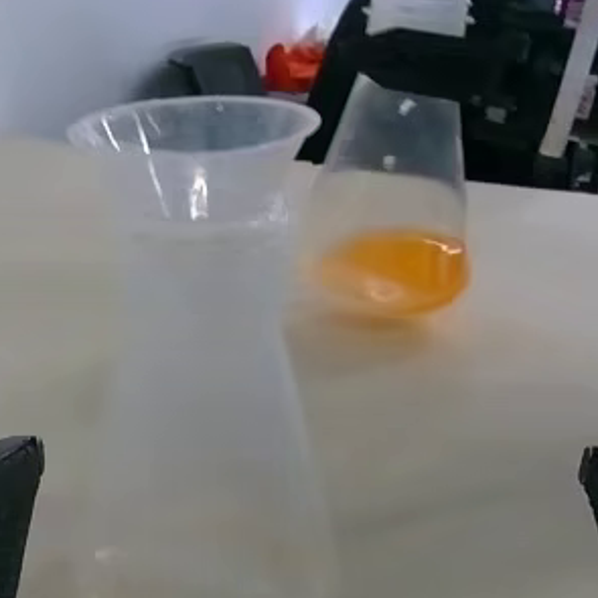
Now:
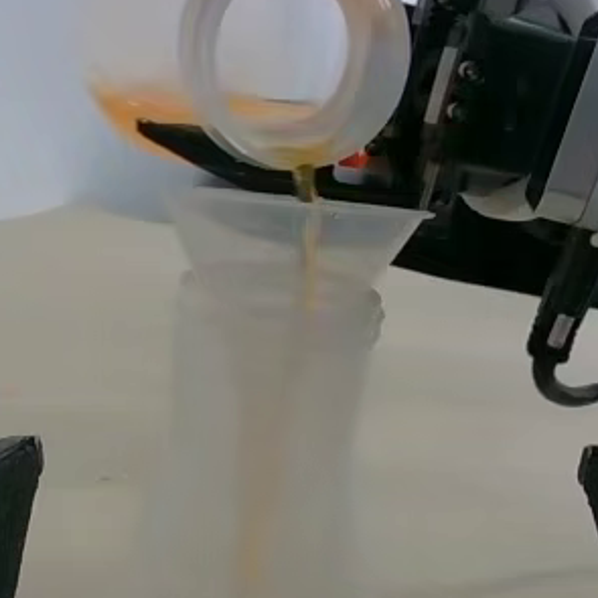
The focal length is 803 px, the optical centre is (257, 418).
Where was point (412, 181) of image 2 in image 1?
moved
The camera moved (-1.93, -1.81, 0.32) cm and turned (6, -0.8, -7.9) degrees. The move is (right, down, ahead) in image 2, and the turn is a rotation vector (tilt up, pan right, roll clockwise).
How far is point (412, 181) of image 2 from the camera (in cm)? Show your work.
In image 1: it moved, so can't triangulate
Depth by eye: about 21.0 cm
